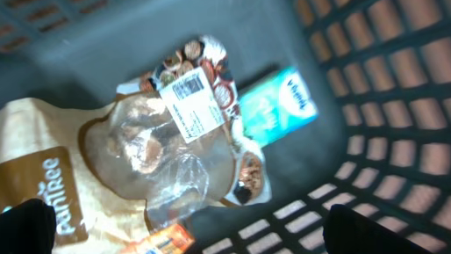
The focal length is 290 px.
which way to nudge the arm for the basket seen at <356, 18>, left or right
Right.
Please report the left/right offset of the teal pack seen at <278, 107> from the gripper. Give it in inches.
Right by 3.2 in.
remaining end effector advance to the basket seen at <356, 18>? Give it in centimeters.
~14.4 cm.
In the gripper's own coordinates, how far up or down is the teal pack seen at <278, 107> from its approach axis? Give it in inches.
Down by 1.2 in.
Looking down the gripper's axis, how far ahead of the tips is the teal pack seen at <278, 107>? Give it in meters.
~0.157 m.
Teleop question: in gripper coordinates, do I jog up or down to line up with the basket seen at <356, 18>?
Up.
